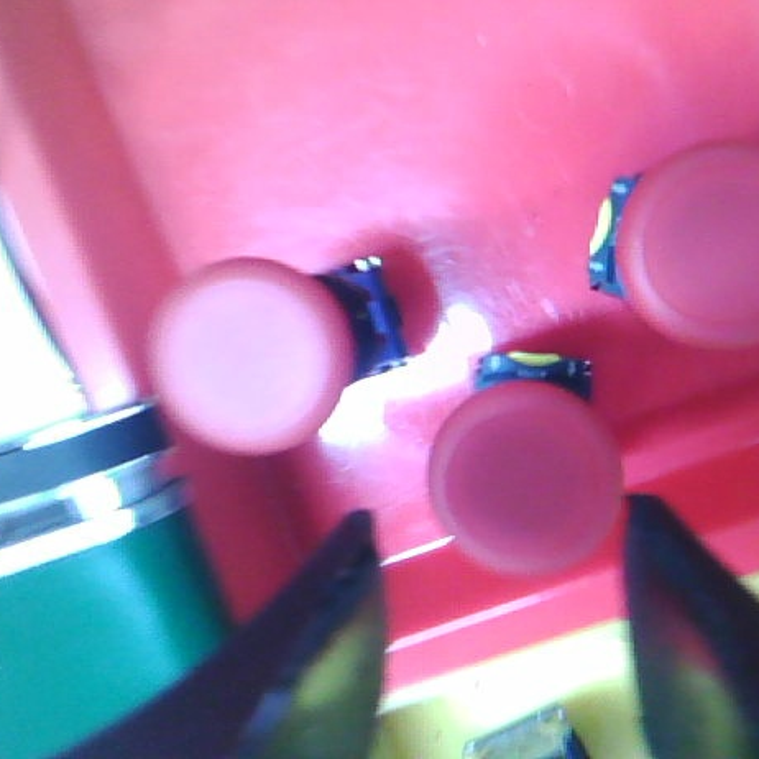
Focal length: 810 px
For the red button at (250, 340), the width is 1.5 inches.
